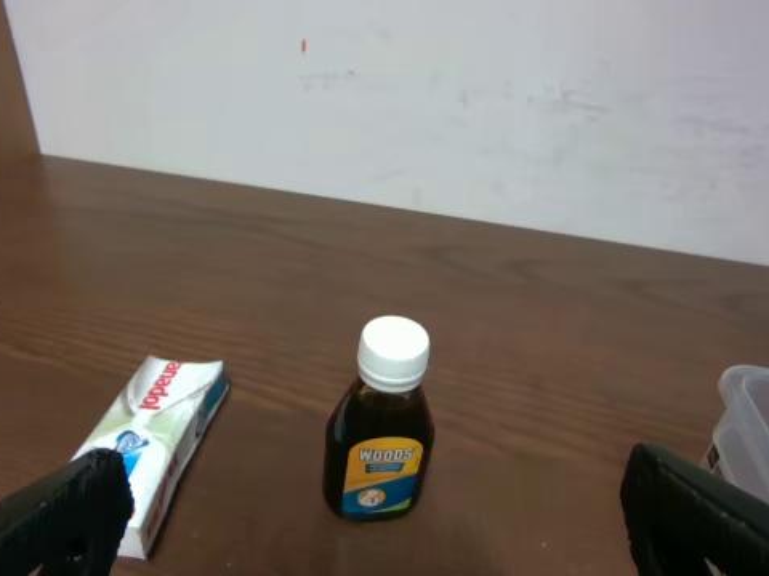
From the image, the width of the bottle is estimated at 4.7 cm.
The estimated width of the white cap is 2.8 cm.
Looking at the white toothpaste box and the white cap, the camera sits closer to the white cap.
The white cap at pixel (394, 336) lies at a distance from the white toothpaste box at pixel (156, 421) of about 14.2 cm.
